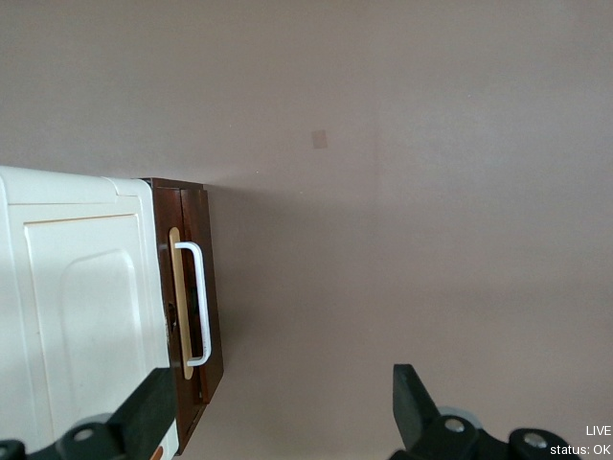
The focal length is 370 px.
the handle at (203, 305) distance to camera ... 0.50 meters.
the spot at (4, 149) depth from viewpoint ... 0.62 meters.
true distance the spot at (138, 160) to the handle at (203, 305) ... 0.29 meters.
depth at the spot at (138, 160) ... 0.63 meters.
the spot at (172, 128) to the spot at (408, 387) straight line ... 0.60 meters.
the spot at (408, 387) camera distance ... 0.13 meters.
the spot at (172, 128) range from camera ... 0.62 meters.
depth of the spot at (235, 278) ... 0.65 meters.
